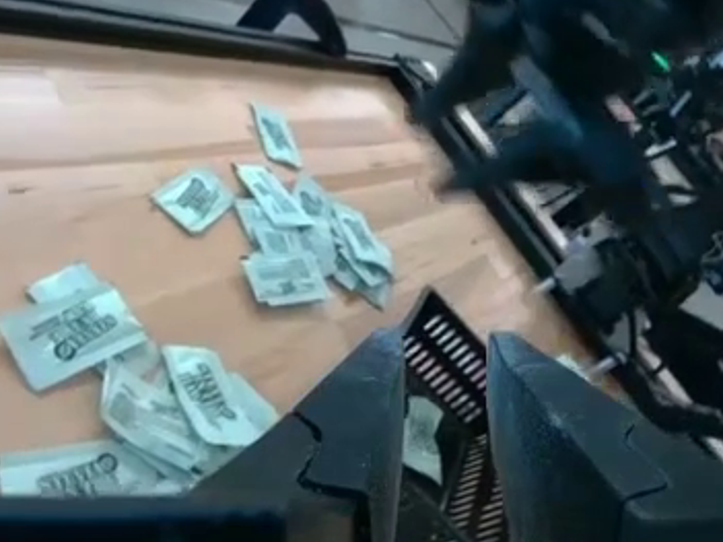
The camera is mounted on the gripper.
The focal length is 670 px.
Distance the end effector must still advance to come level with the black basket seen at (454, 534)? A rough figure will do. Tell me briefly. 16 cm in the pointing direction.
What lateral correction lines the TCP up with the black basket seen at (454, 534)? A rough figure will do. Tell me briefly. Looks like 2 cm right.
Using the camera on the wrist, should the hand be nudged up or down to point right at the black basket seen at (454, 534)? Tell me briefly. Down in the wrist-cam view.
